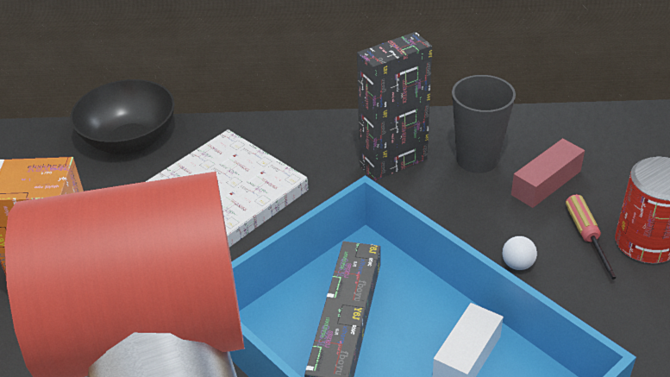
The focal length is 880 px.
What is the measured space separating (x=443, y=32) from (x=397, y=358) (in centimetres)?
71.2

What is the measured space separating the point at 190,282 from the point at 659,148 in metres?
0.98

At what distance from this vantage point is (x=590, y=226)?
42.32 inches

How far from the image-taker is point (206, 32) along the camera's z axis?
150.3 cm

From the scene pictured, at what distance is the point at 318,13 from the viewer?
147.8 cm

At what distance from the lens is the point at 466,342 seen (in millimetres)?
933

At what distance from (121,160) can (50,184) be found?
0.948 feet

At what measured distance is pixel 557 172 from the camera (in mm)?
1135

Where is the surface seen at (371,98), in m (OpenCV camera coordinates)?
(0.045, -0.111, 1.097)

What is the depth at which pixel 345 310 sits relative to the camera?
970 mm

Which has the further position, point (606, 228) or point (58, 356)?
point (606, 228)

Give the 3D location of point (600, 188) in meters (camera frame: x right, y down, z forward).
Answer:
(0.346, 0.000, 1.157)

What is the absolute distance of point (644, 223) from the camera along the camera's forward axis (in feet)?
3.34

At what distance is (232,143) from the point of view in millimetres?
1221

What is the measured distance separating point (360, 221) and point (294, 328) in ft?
0.58

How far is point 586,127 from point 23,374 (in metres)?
0.81

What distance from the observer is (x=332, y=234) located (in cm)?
107.6

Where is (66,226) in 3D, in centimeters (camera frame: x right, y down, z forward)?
(-11.7, 1.7, 38.5)

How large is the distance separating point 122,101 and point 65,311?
3.159 feet
